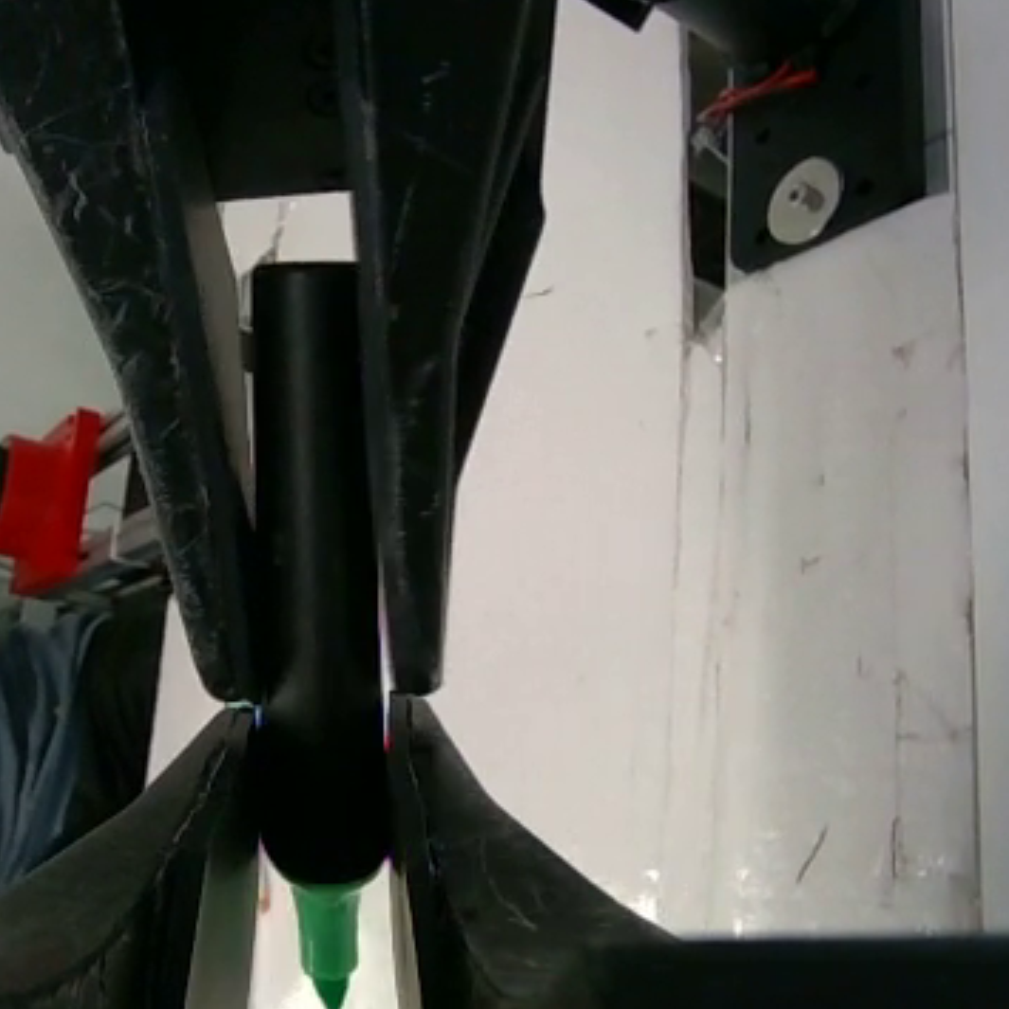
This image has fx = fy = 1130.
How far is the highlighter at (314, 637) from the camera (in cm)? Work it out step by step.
Physical size ≈ 1.3 cm
Endpoints: (268, 640), (376, 635)
Apparent size = √((376 - 268)² + (640 - 635)²) = 108 px
Distance from the camera = focal length · physical size / apparent size = 1130 · 1.3 / 108 = 13.6 cm
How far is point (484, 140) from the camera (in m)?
0.112
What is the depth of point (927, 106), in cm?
35.1
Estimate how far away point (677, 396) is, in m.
0.422
